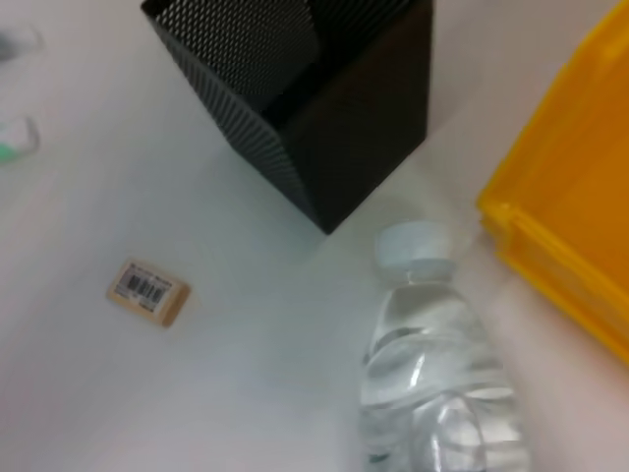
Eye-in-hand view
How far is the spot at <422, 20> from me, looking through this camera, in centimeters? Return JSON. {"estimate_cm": 20.4}
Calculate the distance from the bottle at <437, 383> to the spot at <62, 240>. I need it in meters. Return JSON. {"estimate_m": 0.198}
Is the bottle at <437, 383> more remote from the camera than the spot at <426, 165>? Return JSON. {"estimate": false}
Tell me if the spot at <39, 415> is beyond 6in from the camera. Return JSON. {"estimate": true}
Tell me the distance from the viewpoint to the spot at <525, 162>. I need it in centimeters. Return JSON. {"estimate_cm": 20.8}
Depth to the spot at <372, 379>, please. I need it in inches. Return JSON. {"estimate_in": 9.2}
